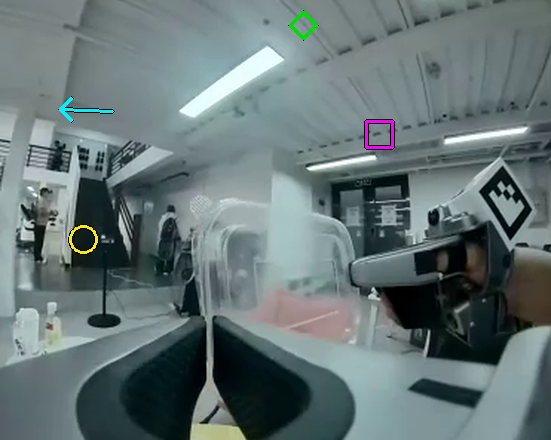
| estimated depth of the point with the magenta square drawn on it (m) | 3.59 |
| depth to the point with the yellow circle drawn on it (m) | 3.50 |
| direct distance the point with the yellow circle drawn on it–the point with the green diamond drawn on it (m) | 5.06 |
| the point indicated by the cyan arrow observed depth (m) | 1.77 |
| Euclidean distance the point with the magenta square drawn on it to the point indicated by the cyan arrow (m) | 4.74 |
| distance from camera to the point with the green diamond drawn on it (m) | 1.53 |
